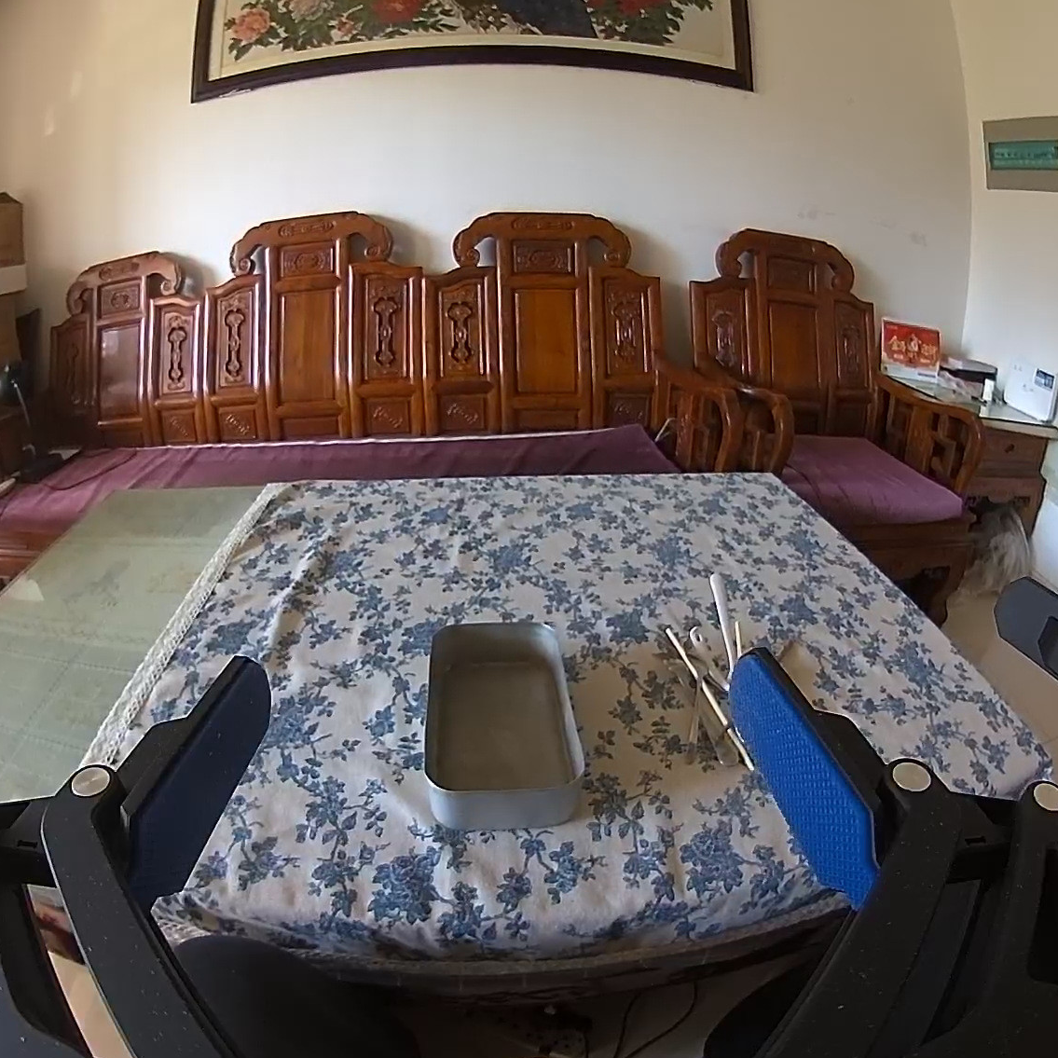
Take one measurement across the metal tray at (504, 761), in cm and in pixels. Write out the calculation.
True span ≈ 13.6 cm
Edge pixels: (425, 728), (575, 723)
Span in the image = √((575 - 425)² + (728 - 723)²) = 150 px
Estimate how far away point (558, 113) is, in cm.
144.1
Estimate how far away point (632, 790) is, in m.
0.43
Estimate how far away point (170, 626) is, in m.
0.62
